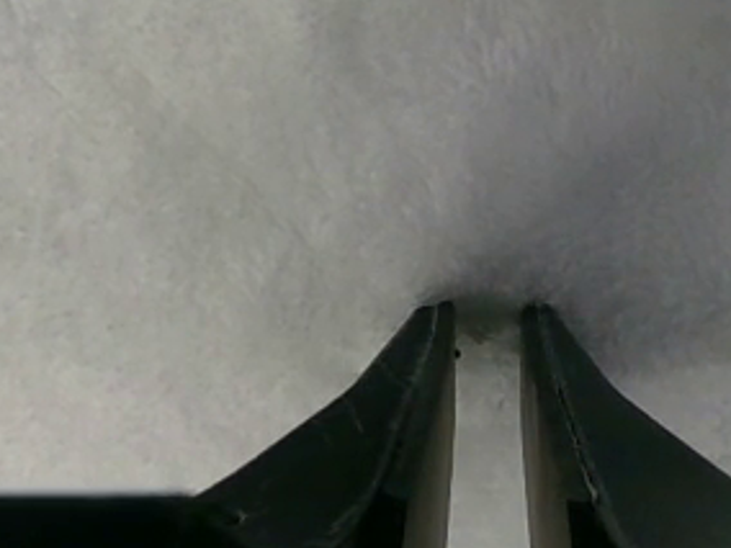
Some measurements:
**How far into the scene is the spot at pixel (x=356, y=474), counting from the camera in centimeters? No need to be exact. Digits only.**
9

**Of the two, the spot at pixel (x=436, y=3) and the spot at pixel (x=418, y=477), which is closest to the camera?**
spot at pixel (x=418, y=477)

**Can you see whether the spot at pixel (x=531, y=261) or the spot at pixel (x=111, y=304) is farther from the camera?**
spot at pixel (x=111, y=304)

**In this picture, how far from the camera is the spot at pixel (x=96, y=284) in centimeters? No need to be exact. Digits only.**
17

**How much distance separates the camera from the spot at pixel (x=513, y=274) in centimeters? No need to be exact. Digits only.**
15

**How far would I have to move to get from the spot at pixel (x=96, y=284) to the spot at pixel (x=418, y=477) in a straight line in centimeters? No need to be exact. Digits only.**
10

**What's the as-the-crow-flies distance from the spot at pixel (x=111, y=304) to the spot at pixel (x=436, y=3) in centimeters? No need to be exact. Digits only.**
8

